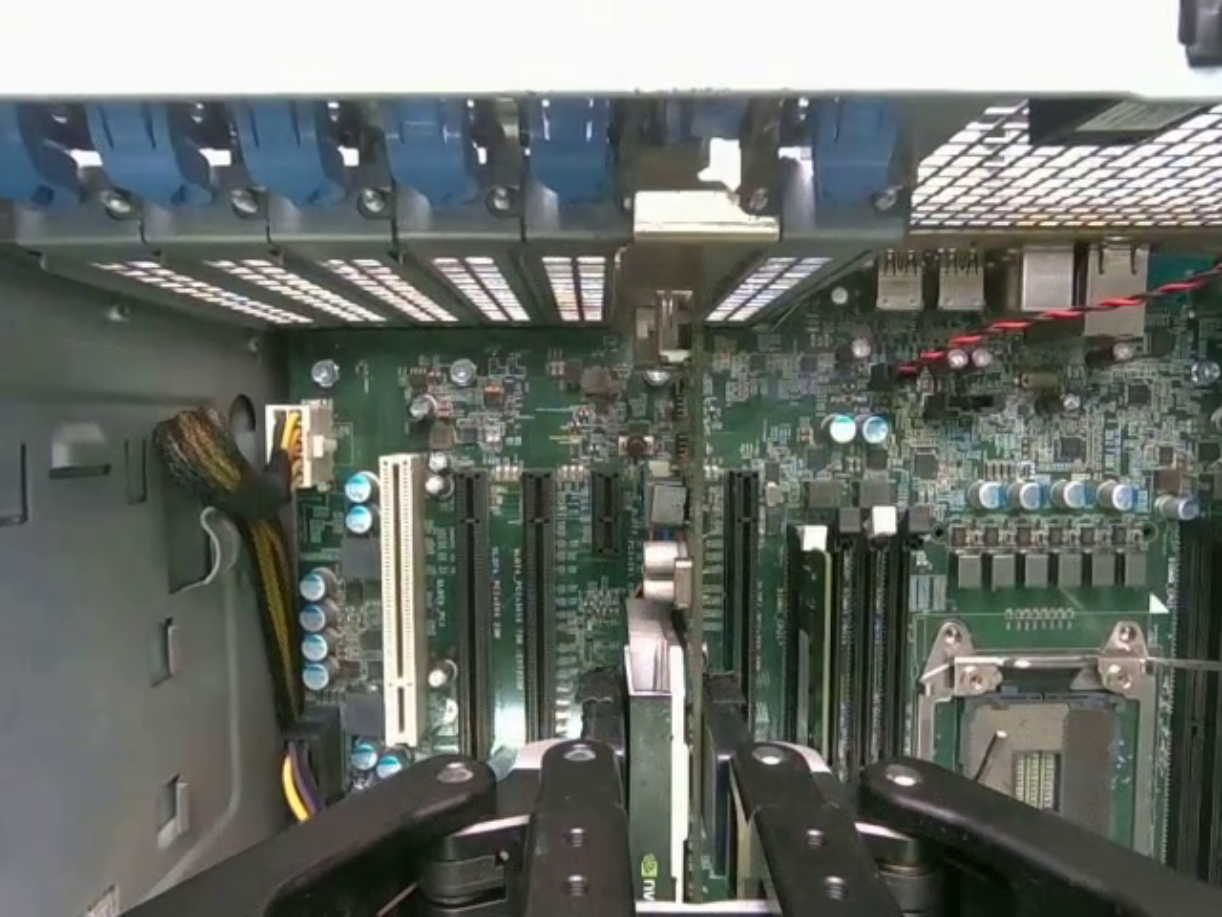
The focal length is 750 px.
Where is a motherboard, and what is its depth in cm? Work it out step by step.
Pixel: (940, 558)
Edges: (299, 533), (1178, 575)
Size in pixels = sqrt((1178 - 299)^2 + (575 - 533)^2) = 880 px
Real size: about 27.4 cm
Depth = focal length * real size / size in pixels = 750 * 27.4 / 880 = 23.4 cm
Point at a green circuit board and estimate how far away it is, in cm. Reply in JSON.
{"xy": [558, 405], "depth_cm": 22.8}
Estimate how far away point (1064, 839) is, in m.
0.085
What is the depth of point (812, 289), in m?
0.168
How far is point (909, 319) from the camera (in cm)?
22.7
